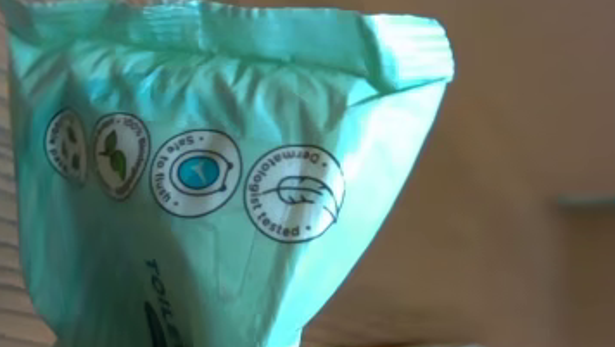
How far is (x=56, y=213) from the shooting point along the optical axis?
3.64 inches

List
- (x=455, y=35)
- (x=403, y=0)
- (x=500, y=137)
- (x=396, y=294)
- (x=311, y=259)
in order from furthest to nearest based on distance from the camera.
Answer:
1. (x=500, y=137)
2. (x=455, y=35)
3. (x=403, y=0)
4. (x=396, y=294)
5. (x=311, y=259)

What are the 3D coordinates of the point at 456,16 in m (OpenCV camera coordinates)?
(0.134, -0.144, 0.542)

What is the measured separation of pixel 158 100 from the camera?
89 mm

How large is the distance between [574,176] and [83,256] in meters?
0.78

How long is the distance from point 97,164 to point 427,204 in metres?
0.43

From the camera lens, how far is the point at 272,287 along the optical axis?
3.24 inches

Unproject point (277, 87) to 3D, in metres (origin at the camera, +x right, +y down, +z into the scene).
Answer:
(-0.005, -0.014, 0.089)

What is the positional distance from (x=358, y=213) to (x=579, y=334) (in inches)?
31.43

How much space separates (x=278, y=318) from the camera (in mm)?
82

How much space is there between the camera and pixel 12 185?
7.26 inches

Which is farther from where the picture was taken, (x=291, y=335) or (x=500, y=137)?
(x=500, y=137)

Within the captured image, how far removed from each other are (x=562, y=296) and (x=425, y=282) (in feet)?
1.35

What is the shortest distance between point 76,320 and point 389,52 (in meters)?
0.07

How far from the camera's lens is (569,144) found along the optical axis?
70.9 centimetres

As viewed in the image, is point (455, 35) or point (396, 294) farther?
point (455, 35)

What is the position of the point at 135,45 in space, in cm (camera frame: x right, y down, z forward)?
(-3.1, -2.3, 9.7)

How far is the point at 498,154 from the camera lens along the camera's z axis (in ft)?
2.25

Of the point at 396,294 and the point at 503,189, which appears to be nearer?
the point at 396,294

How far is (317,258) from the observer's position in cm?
8.5

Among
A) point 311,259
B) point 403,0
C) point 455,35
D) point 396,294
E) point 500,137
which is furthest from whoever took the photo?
point 500,137

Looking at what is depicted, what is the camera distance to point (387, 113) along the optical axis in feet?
0.30

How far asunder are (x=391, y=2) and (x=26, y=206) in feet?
1.37
